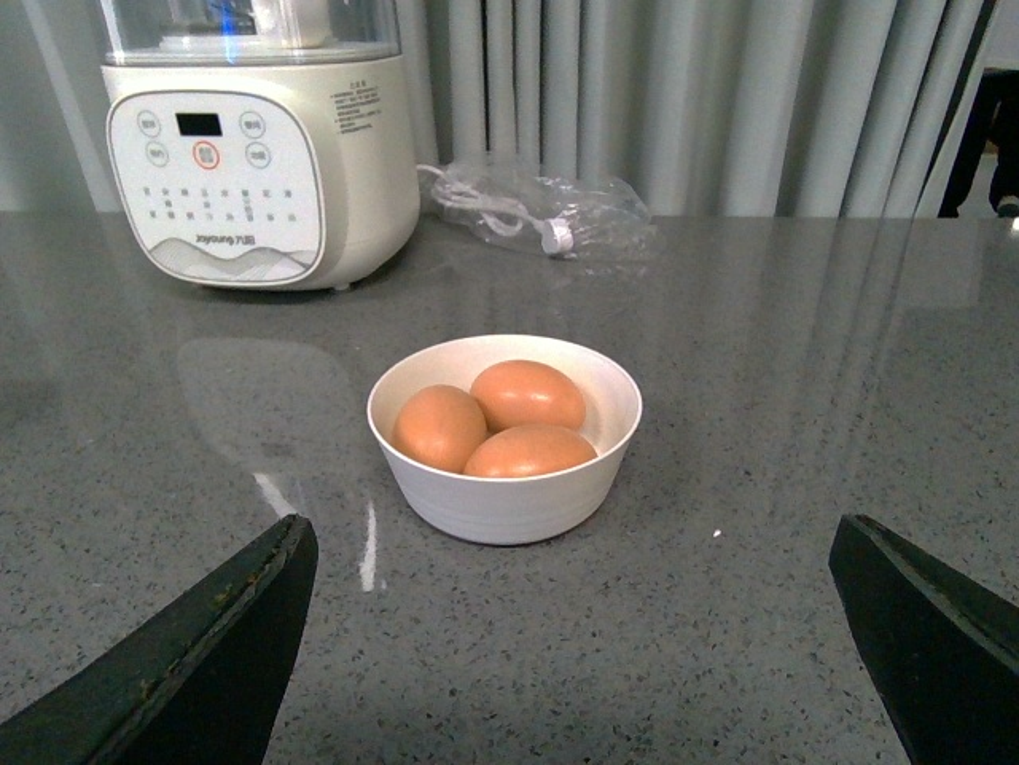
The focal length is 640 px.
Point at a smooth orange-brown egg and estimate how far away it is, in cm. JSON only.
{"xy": [518, 391], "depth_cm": 29.9}
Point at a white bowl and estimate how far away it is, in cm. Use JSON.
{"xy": [489, 510], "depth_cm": 24.2}
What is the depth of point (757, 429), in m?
0.338
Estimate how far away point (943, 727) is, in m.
0.078
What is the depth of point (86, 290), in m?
0.527
